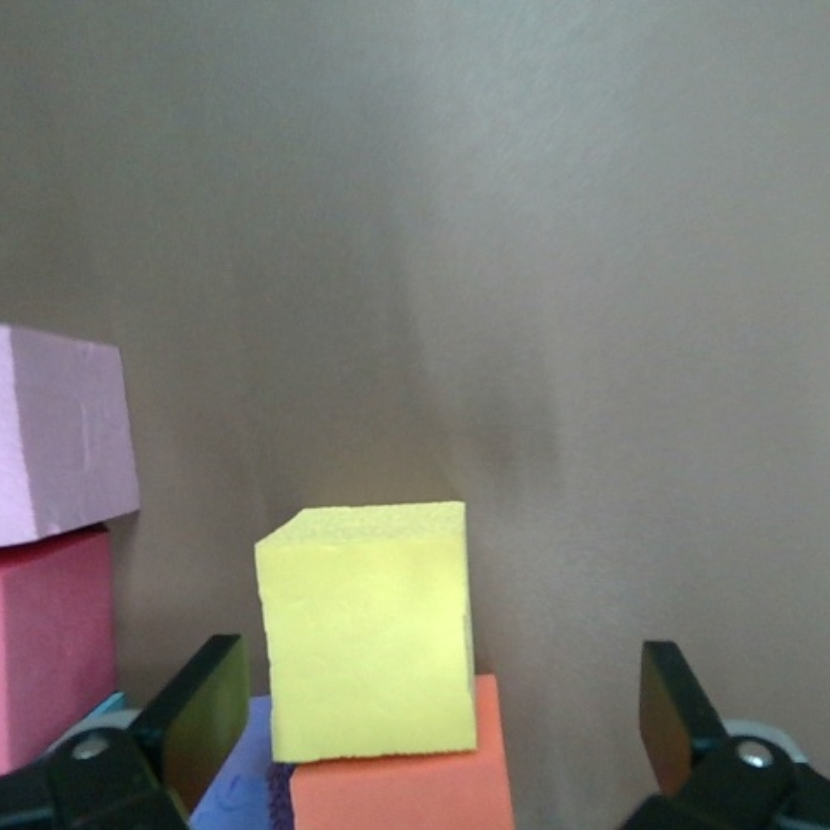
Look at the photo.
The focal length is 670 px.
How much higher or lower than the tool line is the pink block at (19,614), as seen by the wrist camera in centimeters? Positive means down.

-0.5

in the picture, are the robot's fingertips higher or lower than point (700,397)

Lower.

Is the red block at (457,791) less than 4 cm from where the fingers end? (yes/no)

Yes.

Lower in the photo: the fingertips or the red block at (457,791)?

The red block at (457,791).

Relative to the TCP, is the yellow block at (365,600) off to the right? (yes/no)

No.

